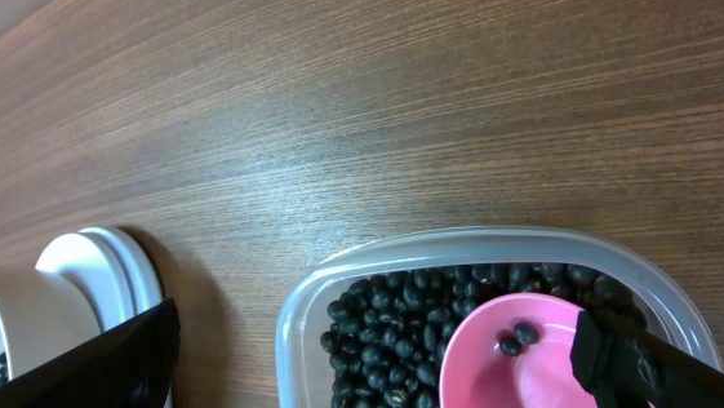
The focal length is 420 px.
**Question:** How far away is the bowl at (x=466, y=245) from the hand's fingertips? Measure in centimeters. Just the number.
**Answer:** 6

**Question:** How far does the arm still need to advance before the fingertips are even with the pink scoop at (x=488, y=380)? Measure in centimeters. Just the number.
**Answer:** 5

**Question:** left or right of the gripper, the pink scoop at (x=488, y=380)?
**Answer:** right

**Question:** In the wrist-mounted camera's frame, is an up or a down shift needed to point at the pink scoop at (x=488, y=380)?
**Answer:** down

